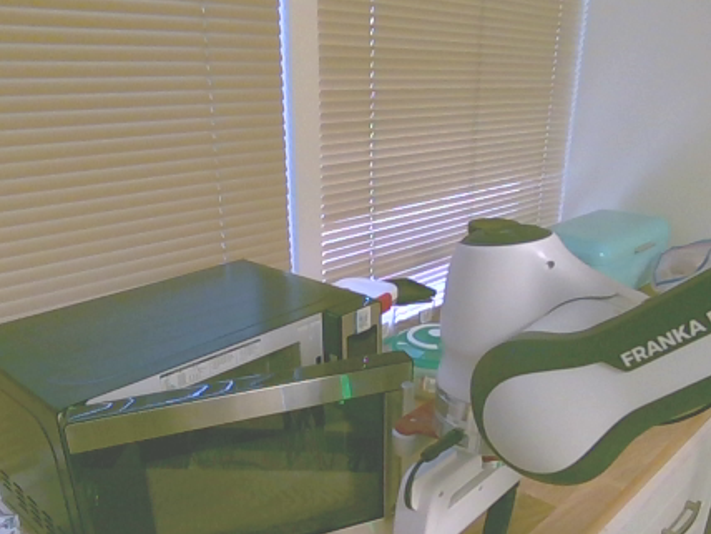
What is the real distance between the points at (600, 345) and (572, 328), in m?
0.044
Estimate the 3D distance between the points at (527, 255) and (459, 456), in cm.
17.3
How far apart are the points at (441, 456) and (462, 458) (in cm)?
2.1
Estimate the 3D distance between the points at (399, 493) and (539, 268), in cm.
20.6
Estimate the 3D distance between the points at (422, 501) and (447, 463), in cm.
3.8
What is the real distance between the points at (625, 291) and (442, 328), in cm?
13.7
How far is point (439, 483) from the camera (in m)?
0.515
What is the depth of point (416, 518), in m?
0.525
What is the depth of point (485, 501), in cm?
58.5
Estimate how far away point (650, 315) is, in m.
0.352
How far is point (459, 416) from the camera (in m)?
0.533
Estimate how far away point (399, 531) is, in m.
0.541
